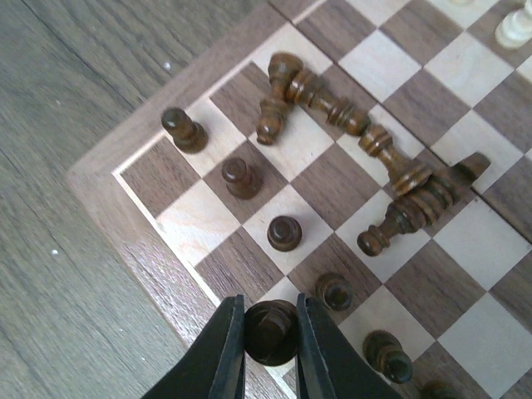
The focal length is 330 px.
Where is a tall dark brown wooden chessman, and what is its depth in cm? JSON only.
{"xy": [420, 208], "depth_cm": 13.0}
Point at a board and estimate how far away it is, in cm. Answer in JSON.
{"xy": [421, 64], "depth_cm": 15.8}
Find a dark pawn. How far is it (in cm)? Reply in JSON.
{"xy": [385, 355], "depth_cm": 11.5}
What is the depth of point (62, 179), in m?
0.193
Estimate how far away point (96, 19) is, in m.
0.213
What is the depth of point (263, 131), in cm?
14.8
